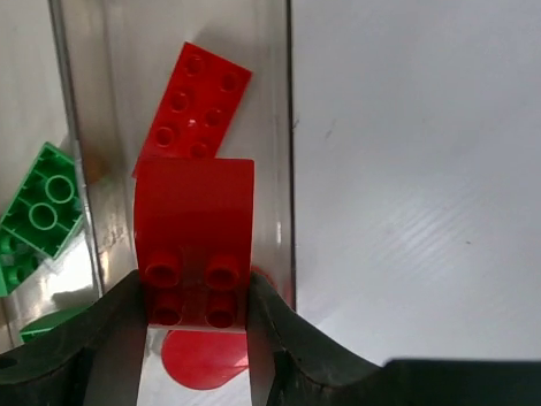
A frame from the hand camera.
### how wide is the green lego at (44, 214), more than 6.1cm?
No

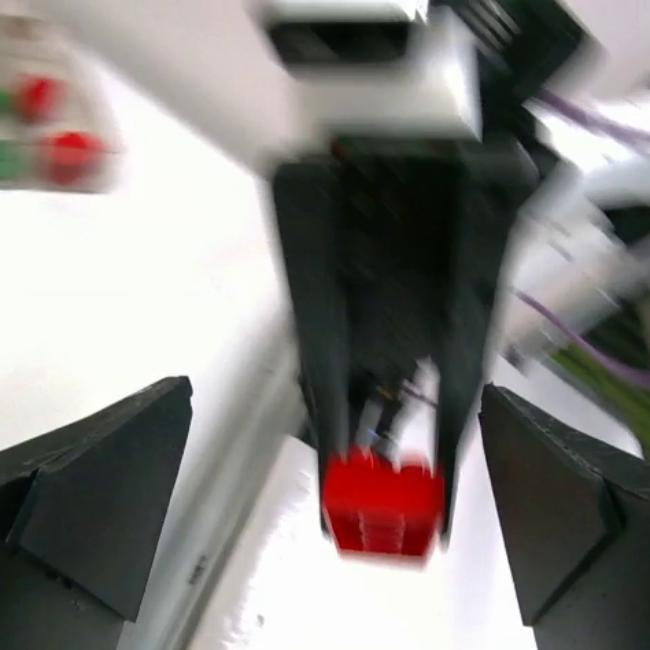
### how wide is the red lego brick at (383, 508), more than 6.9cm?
No

